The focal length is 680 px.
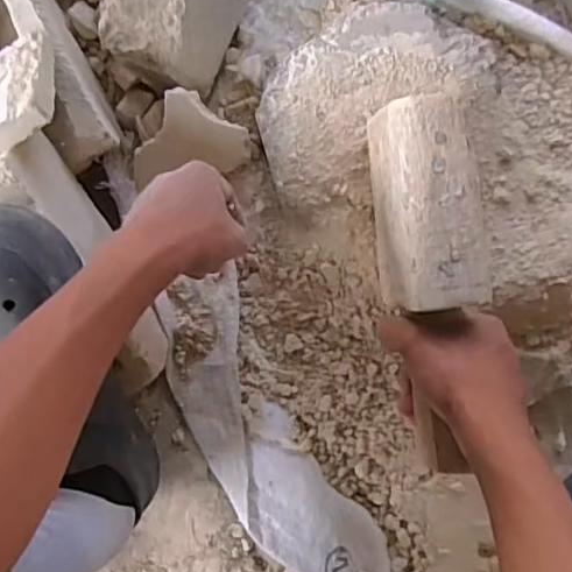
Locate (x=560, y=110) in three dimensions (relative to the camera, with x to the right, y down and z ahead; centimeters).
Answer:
(22.4, -14.4, 56.1)

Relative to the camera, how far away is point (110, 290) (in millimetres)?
348

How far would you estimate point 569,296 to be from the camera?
1.697 ft

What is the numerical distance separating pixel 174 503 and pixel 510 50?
0.47m

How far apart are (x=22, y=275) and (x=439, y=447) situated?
0.965 ft

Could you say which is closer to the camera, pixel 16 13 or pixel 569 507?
pixel 569 507

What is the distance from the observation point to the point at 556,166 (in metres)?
0.54

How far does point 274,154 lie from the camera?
1.782ft

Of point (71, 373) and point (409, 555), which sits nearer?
point (71, 373)

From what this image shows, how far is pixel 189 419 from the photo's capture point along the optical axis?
574 millimetres

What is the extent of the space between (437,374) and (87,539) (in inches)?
9.63

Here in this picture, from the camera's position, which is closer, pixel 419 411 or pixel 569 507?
pixel 569 507

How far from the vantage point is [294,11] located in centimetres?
58.7

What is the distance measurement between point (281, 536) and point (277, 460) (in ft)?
0.19

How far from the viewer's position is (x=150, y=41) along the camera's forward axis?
52.0 cm

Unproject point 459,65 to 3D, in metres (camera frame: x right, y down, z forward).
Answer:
(0.135, -0.171, 0.530)

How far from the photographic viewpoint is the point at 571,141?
551 mm

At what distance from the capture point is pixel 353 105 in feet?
1.75

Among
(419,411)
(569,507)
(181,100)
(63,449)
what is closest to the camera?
(63,449)

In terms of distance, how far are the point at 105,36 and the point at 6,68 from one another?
0.09 metres

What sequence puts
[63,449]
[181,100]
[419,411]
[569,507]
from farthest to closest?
[181,100] > [419,411] > [569,507] > [63,449]

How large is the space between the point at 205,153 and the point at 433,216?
8.17 inches

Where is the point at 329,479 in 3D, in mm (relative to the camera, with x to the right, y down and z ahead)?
(35, 160, 574)
